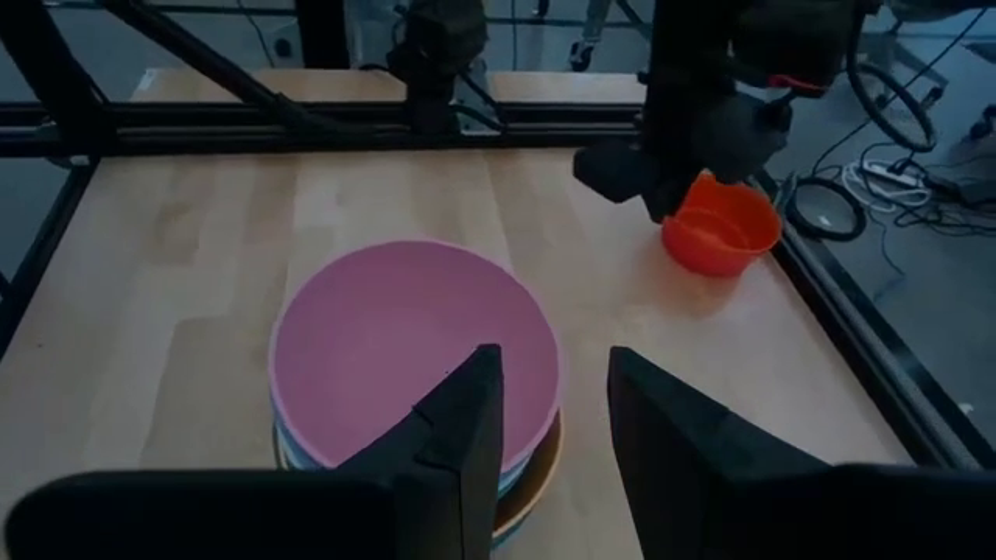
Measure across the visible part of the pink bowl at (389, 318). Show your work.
Physical size ≈ 14.8 cm
Edge pixels: (271, 350), (559, 358)
Apparent size = √((559 - 271)² + (358 - 350)²) = 288 px
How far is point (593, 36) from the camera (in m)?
2.259
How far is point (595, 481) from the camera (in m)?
0.384
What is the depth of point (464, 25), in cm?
51.6
